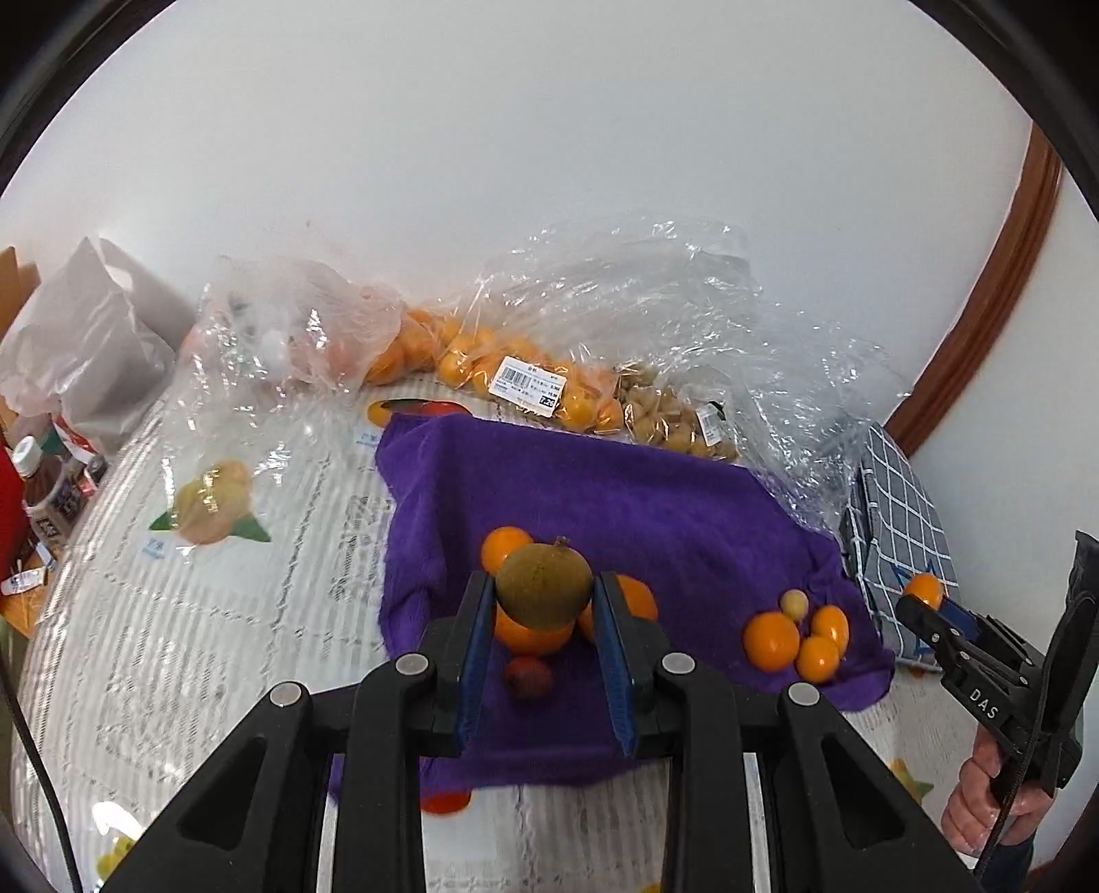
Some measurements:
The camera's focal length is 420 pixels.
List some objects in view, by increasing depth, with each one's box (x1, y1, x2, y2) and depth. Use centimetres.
- dark red round fruit: [505, 656, 553, 700], 17.8 cm
- clear plastic bag: [150, 259, 403, 552], 23.6 cm
- purple towel: [376, 415, 893, 794], 29.4 cm
- checkered cloth: [840, 425, 958, 669], 35.7 cm
- clear plastic bag: [438, 217, 902, 530], 37.4 cm

